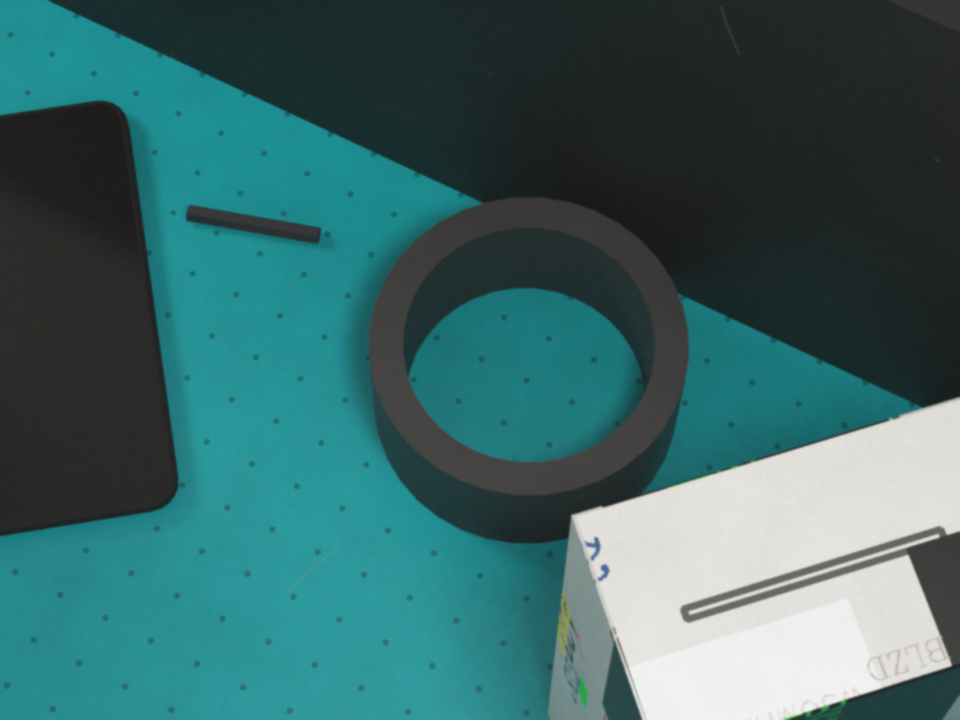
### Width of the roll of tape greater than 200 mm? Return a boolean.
False

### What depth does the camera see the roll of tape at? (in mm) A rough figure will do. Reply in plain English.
The depth is 850 mm.

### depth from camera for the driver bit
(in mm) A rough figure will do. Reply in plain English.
873 mm.

